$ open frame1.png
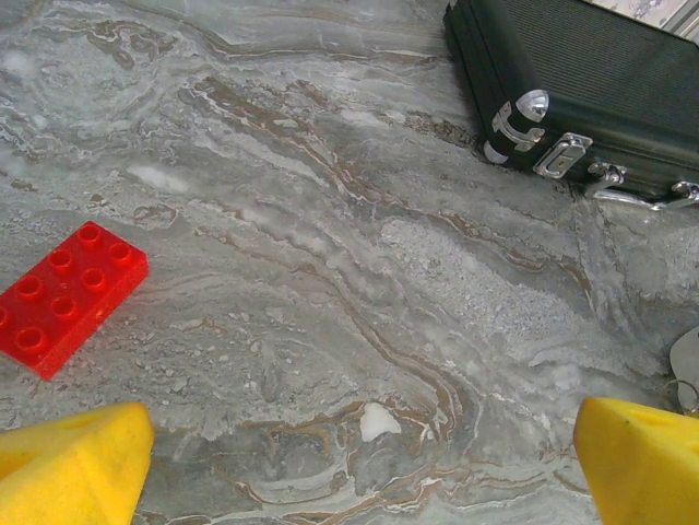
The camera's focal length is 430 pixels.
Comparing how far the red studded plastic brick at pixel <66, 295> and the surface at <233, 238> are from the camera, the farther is the surface at <233, 238>.
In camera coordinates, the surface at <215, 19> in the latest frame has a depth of thirty-three centimetres.
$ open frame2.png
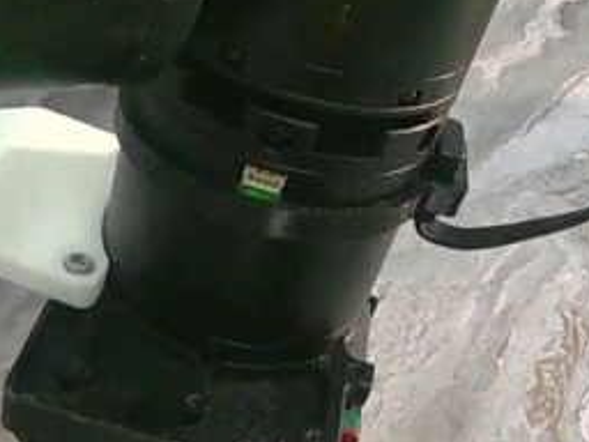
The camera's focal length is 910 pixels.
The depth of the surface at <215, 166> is fifteen centimetres.
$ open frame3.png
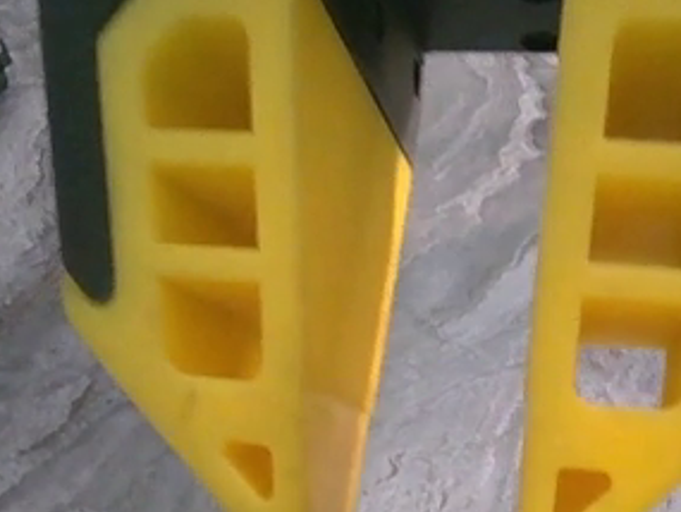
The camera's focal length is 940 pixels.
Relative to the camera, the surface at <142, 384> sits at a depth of nine centimetres.
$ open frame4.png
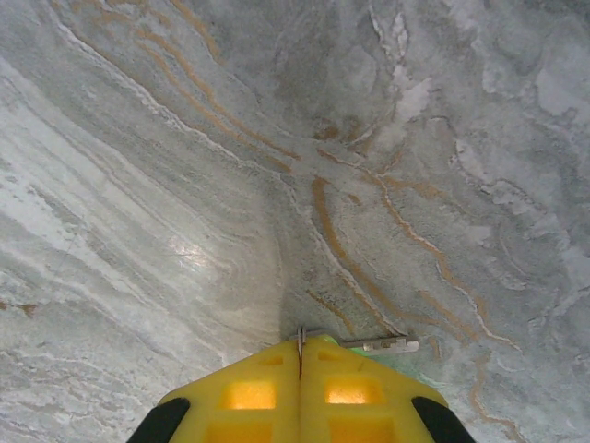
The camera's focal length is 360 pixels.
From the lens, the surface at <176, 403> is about six centimetres away.
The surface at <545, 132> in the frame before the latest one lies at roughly forty-five centimetres from the camera.
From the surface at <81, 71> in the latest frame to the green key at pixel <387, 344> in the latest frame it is ten centimetres.
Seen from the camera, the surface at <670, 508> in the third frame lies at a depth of twenty-eight centimetres.
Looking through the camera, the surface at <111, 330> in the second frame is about seventeen centimetres away.
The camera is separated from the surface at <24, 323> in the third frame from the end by thirty-two centimetres.
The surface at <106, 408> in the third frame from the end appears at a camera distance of sixteen centimetres.
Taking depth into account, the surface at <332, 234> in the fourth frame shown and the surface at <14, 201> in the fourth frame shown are eight centimetres apart.
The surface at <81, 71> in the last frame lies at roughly eight centimetres from the camera.
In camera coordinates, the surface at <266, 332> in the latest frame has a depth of ten centimetres.
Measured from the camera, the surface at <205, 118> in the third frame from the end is fourteen centimetres away.
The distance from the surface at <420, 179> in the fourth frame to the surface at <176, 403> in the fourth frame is seven centimetres.
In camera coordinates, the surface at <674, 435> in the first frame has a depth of seven centimetres.
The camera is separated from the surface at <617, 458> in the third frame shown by eight centimetres.
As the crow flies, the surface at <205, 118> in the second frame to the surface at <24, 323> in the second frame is twenty centimetres.
